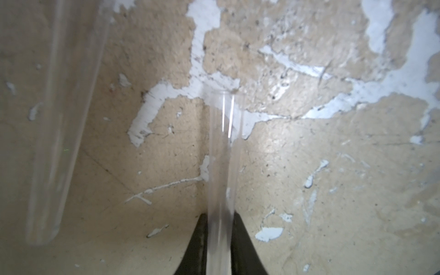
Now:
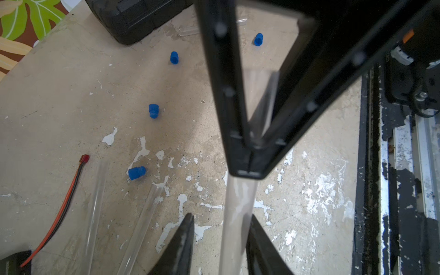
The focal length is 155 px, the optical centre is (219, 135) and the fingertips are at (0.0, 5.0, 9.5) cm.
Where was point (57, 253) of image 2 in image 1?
out of view
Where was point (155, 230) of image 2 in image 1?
[120, 93]
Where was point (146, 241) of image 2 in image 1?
[99, 116]
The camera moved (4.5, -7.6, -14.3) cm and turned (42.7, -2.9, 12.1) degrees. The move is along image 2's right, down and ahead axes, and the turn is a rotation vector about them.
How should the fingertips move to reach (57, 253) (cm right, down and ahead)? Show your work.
In image 1: out of view, so can't triangulate
Depth by eye: about 20.5 cm
Right of the camera: about -21.5 cm
Down from the camera: about 14.7 cm
From the fingertips = (right, down, depth) - fingertips = (-21.5, 14.7, 20.5) - (0.0, 5.0, 9.5) = (-21.5, 9.7, 11.0) cm
Between the fingers? no
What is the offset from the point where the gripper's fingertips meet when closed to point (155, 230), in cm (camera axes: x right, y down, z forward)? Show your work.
In image 1: (120, 93)
Lens distortion: small
Without the rotation = (120, 93) rotated by (-42.7, 2.9, -12.1) degrees = (124, 240)
Parallax in x = 124 - 155 = -31 px
Pixels from centre = 124 - 219 = -95 px
Depth = (focal length * move right - pixels from centre * move ahead) / parallax = (155 * 4.5 - (-95) * (-14.3)) / (-31) = (697.5 - 1358.5) / (-31) = -661 / (-31) = 21.3 cm
Right of the camera: about -8.9 cm
Down from the camera: about 12.2 cm
From the fingertips = (right, down, depth) - fingertips = (-8.9, 12.2, 21.3) - (0.0, 5.0, 9.5) = (-8.9, 7.2, 11.8) cm
Between the fingers? no
